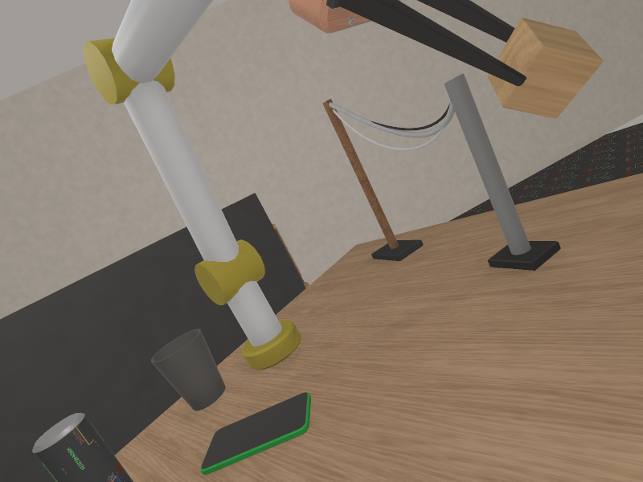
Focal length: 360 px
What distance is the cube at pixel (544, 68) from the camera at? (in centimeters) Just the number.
18.6
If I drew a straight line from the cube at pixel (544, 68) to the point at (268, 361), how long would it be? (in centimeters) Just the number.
54.3
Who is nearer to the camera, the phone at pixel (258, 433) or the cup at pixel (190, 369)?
phone
